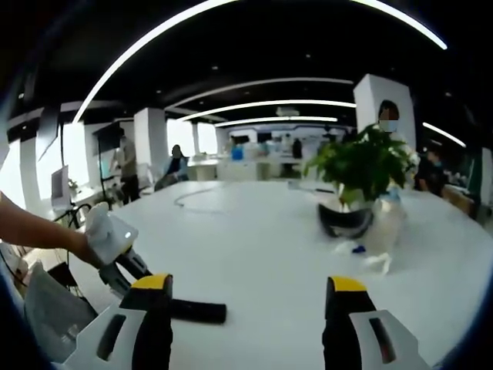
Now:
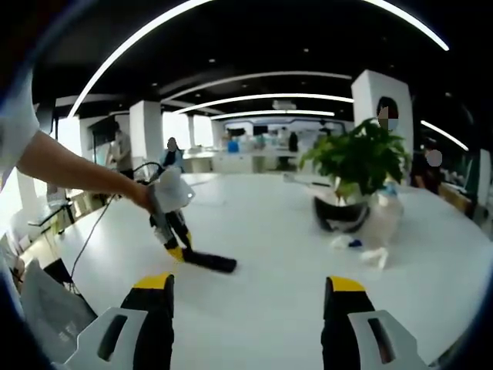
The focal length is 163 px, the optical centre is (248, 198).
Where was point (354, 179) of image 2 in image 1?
[358, 185]
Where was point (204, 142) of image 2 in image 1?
[208, 149]
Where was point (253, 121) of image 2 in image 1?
[256, 128]
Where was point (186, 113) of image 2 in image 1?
[190, 121]
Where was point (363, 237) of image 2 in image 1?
[367, 243]
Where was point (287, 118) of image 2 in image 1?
[291, 124]
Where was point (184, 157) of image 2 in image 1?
[189, 164]
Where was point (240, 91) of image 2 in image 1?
[243, 98]
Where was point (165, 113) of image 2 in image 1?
[169, 120]
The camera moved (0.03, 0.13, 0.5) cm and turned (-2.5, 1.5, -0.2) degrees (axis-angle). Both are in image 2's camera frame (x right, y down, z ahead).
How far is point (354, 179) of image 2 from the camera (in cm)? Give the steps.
In image 1: (358, 185)
Lens distortion: too large to triangulate
Depth by eye: about 38.1 cm
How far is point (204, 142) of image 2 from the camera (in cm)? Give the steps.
In image 1: (208, 149)
Lens distortion: too large to triangulate
Depth by eye: about 441.9 cm
